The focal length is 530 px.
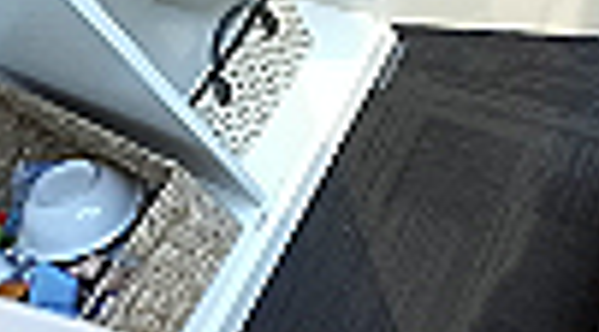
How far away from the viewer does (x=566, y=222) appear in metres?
0.768

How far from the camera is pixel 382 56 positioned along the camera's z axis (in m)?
0.967

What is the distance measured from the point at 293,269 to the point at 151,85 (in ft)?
1.375

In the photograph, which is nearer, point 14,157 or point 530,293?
point 530,293

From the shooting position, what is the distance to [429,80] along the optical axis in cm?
94.6

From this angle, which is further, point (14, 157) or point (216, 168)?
point (14, 157)

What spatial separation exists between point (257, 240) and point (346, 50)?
36.8 centimetres

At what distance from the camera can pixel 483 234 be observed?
795 millimetres

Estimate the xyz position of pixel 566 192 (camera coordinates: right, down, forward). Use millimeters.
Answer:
(404, 40, 788)

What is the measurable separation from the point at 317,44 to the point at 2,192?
2.047 ft

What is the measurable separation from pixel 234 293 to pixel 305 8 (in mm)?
540

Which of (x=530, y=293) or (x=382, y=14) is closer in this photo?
(x=530, y=293)

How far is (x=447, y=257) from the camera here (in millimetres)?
794

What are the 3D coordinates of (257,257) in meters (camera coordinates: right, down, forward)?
(-0.062, 0.140, 0.815)

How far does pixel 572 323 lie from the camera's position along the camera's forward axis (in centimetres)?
70.6

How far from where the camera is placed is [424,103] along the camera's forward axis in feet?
3.046

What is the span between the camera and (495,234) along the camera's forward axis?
790mm

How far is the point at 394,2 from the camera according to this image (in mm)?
895

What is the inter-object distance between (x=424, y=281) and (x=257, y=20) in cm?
46.3

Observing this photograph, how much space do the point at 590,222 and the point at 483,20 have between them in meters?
0.357

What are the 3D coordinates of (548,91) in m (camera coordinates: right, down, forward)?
(0.418, -0.124, 0.871)
